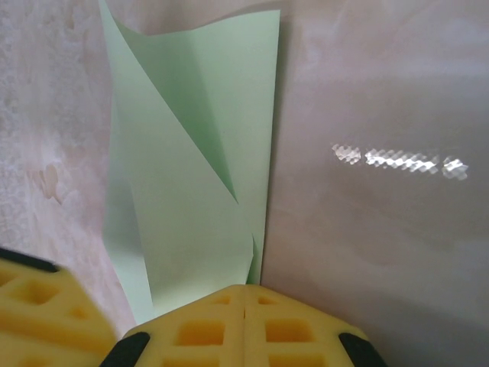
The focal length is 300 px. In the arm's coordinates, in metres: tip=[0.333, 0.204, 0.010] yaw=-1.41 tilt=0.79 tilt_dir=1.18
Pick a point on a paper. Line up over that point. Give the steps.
Paper: pixel (194, 89)
Spot straight below the gripper: (250, 298)
Offset right in the picture ~ -0.017 m
Offset up in the picture ~ 0.067 m
Picture right, in the arm's axes = (cos(yaw), sin(yaw)) = (cos(-1.41), sin(-1.41)) = (0.160, -0.987)
Picture up, in the arm's axes = (-sin(yaw), cos(yaw)) = (0.987, 0.160)
Move = offset right * picture right + offset up * picture up = -0.017 * (0.160, -0.987) + 0.067 * (0.987, 0.160) = (0.063, 0.027) m
Goal = tip + move = (0.333, 0.204) + (0.063, 0.027) = (0.396, 0.231) m
Length of the move = sqrt(0.063**2 + 0.027**2) = 0.069 m
Lined up to begin with (within 0.02 m)? 0.069 >= 0.02, so no
